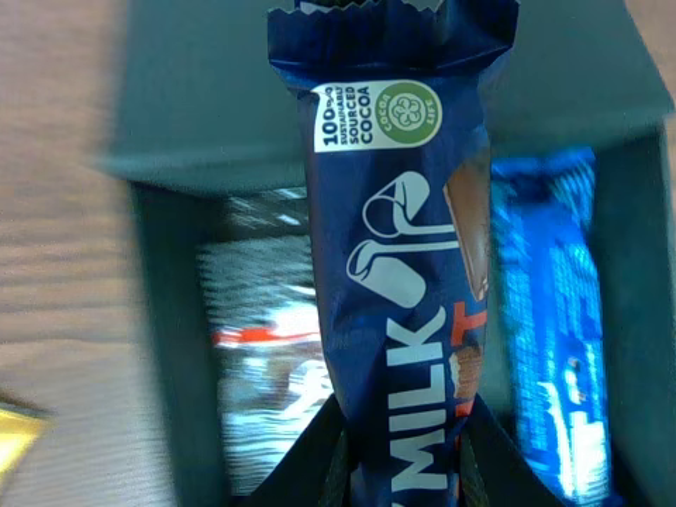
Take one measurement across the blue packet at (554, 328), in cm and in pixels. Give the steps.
Physical span ≈ 4.2 cm
Edge pixels: (504, 331), (600, 326)
Span in pixels = √((600 - 504)² + (331 - 326)²) = 96 px
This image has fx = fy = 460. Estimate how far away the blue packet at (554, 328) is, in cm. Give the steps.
Depth = focal length × physical span / span in pixels = 460 × 4.2 / 96 = 20.1 cm
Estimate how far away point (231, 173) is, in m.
0.17
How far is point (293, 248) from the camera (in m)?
0.22
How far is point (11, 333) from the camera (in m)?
0.22
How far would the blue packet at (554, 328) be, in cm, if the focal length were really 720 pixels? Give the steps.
Depth = focal length × physical span / span in pixels = 720 × 4.2 / 96 = 31.5 cm
